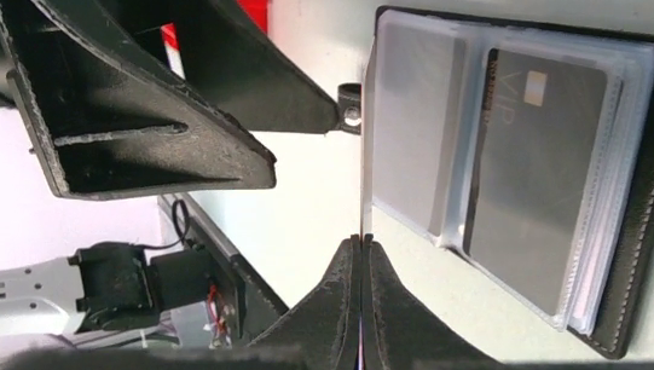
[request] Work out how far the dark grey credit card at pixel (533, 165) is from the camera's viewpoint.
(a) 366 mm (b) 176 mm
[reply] (b) 176 mm
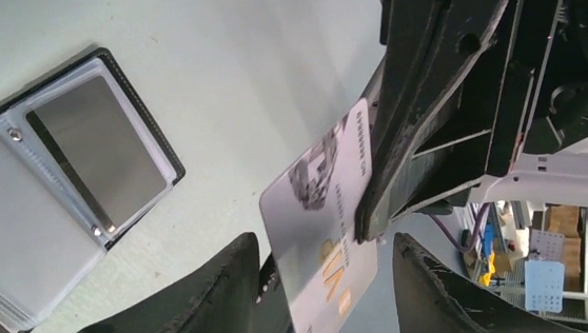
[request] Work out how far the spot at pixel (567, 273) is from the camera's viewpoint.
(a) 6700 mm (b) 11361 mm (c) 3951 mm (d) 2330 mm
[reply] (c) 3951 mm
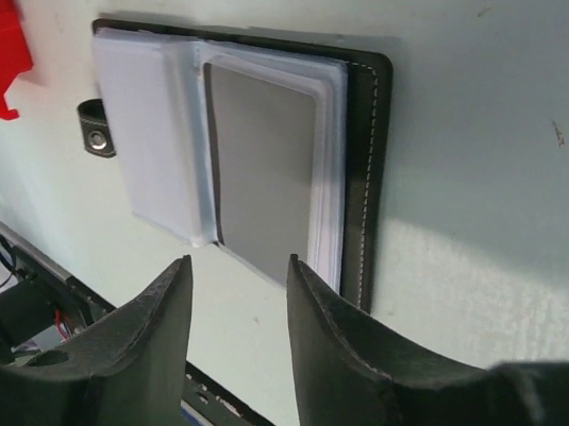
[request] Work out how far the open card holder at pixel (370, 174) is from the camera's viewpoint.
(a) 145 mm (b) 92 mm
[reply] (a) 145 mm
